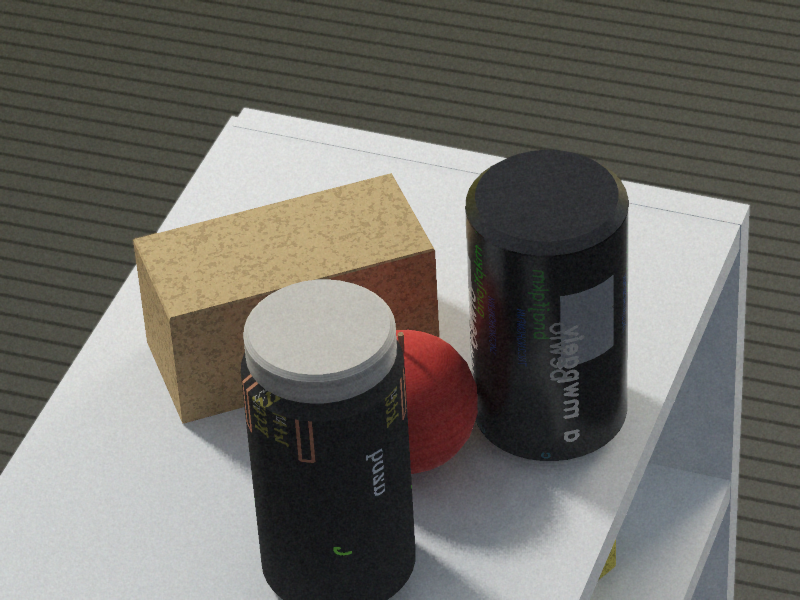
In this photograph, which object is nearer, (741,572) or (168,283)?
(168,283)

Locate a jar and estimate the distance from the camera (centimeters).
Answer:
[329, 443], 115.4 centimeters

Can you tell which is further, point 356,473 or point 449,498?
point 449,498

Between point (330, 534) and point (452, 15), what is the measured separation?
88.89 inches

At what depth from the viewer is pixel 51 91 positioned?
10.936 feet

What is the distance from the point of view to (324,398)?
3.746 ft

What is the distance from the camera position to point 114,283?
121.57 inches

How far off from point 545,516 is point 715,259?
0.588 ft

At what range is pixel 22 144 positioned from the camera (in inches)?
128.55

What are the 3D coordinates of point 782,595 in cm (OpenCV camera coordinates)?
(34.3, 26.5, 272.7)

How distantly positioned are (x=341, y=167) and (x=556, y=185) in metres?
0.229

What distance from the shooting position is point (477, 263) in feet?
4.033

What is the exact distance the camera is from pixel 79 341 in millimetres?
3024

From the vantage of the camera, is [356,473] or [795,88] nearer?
[356,473]

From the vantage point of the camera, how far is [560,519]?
1260 millimetres

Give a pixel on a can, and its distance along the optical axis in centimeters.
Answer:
[548, 303], 122.1 centimeters

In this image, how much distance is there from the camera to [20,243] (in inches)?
123.69

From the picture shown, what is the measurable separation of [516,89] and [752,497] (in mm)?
662

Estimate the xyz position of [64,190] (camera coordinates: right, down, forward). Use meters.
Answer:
(-0.353, -0.115, 3.203)
